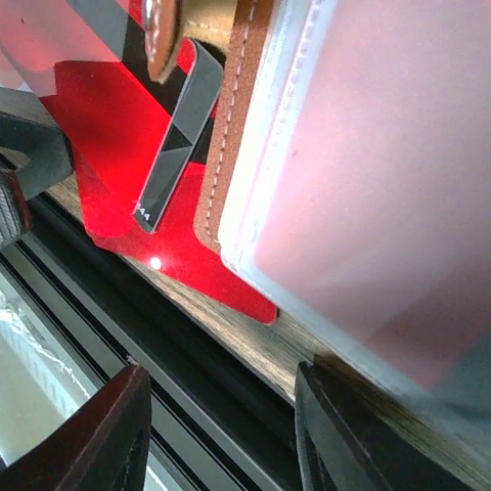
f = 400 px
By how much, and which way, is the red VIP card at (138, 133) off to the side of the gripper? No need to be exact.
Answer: Left: 2 cm.
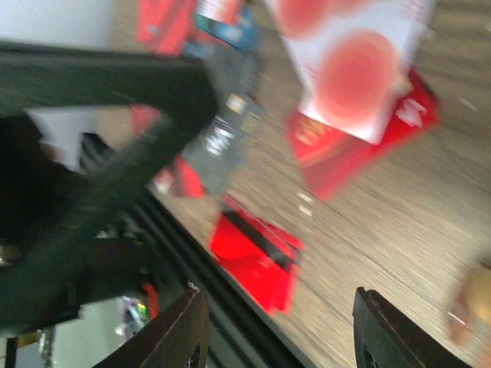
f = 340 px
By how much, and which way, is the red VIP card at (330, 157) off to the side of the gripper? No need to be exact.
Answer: Right: 3 cm.
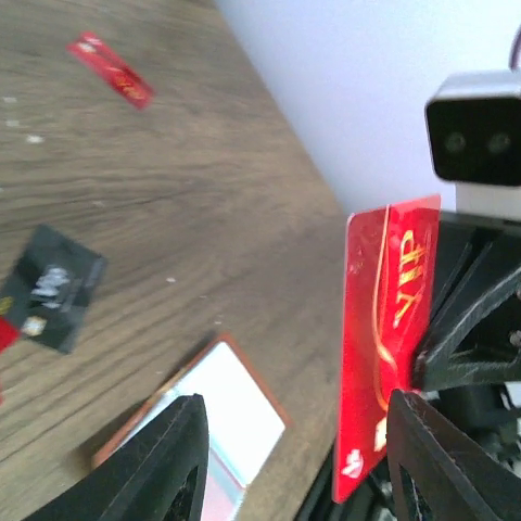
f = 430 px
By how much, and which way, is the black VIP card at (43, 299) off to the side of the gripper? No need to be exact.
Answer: Left: 17 cm.
